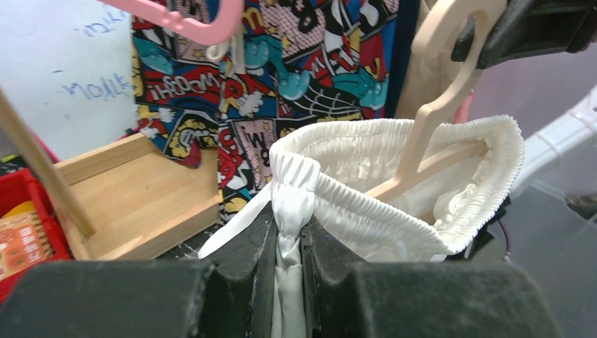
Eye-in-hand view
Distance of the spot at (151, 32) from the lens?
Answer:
53.6cm
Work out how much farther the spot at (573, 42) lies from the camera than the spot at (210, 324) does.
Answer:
14.2cm
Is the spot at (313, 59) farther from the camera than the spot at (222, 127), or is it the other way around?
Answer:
the spot at (222, 127)
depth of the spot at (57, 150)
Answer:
54.6cm
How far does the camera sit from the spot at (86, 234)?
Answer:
48.1cm
